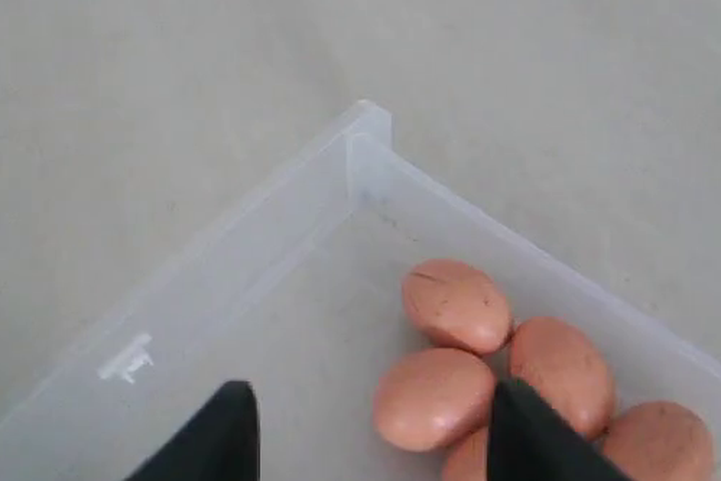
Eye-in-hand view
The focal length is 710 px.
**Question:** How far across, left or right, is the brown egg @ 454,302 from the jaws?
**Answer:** Close to 4.0 centimeters to the right.

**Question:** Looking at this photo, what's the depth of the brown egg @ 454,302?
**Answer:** Estimated at 33.7 centimeters.

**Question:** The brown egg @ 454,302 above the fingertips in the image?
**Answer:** Yes.

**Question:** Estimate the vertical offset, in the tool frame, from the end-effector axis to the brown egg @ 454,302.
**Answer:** It's 7.3 centimeters down.

